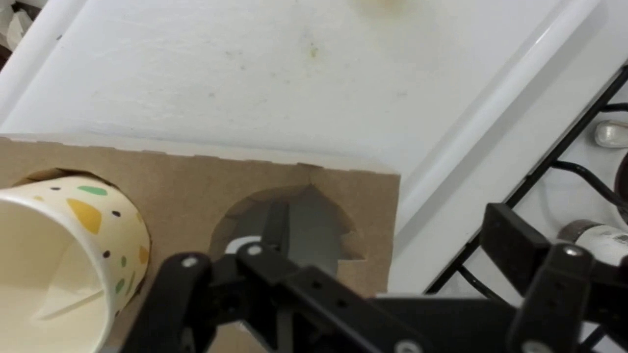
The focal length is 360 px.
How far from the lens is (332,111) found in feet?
0.819

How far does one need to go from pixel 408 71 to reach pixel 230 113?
12.5cm

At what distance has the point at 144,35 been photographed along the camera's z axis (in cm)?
24.2

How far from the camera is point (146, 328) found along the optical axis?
3.23 inches

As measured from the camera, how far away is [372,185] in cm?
17.8

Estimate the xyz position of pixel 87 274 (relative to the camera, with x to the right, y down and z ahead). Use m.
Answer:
(-0.124, 0.052, 0.194)

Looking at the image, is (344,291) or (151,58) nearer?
(344,291)

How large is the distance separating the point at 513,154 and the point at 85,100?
324 millimetres

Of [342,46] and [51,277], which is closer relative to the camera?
[51,277]

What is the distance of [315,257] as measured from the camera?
193 millimetres

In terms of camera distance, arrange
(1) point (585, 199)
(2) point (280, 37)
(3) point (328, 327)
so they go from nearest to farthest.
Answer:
(3) point (328, 327) → (2) point (280, 37) → (1) point (585, 199)

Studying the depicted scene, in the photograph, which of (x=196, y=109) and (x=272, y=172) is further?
(x=196, y=109)

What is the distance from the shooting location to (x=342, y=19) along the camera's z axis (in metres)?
0.240

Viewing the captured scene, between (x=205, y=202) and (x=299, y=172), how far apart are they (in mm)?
49

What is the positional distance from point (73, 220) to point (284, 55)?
16.1 cm

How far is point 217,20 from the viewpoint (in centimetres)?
24.0

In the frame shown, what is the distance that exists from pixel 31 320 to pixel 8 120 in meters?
0.154

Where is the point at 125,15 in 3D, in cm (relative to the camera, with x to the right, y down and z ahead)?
(-12.7, -10.8, 24.0)

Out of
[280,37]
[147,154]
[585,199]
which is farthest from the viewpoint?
[585,199]

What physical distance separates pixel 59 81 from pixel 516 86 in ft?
1.032

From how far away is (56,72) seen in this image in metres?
0.247

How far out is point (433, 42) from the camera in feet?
0.798

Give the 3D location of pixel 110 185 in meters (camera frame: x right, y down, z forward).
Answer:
(-0.103, 0.004, 0.180)
